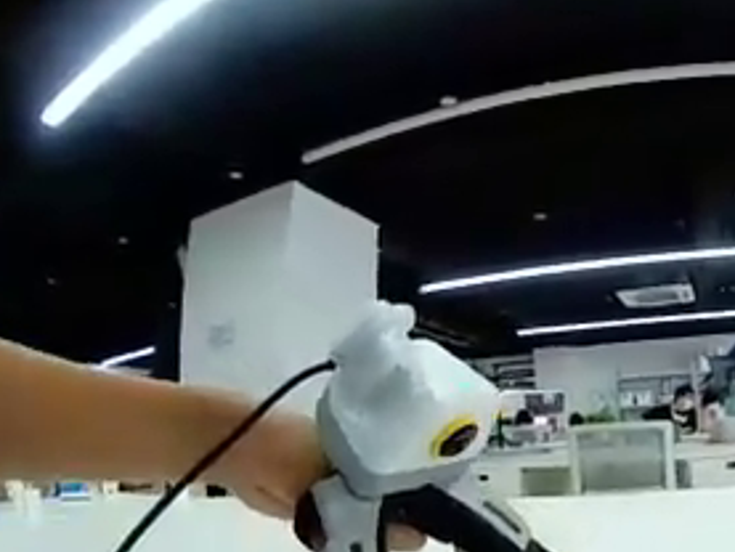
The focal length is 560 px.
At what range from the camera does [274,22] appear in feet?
8.64

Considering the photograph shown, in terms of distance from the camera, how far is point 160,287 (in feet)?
16.27

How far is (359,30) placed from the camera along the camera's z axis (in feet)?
8.81

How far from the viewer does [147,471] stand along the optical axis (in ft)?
0.93

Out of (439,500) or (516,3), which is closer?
(439,500)

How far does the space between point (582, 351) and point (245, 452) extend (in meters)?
5.15

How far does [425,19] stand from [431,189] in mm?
1694

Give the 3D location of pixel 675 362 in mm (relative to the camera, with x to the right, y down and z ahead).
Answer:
(2770, 734, 4482)

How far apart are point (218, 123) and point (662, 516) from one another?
3.35 m

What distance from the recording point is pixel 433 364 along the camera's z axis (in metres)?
0.26

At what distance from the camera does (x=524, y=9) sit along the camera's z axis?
95.58 inches

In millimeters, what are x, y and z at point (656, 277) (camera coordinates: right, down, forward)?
(2605, -52, 4645)

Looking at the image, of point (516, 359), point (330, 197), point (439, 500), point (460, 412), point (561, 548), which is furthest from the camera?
point (516, 359)

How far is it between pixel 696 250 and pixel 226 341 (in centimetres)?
400.6

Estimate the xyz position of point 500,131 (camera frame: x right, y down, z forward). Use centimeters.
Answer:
(76.3, -91.6, 337.9)

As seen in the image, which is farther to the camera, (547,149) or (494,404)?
(547,149)

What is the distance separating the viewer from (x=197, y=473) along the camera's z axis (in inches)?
10.85

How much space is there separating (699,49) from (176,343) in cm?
401.8

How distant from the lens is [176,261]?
4796mm

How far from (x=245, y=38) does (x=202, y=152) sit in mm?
1122

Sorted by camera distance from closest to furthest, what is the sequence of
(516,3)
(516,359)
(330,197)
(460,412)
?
(460,412) < (516,3) < (330,197) < (516,359)

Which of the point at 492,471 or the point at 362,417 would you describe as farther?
the point at 492,471

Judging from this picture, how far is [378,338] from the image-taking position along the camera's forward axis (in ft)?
0.83
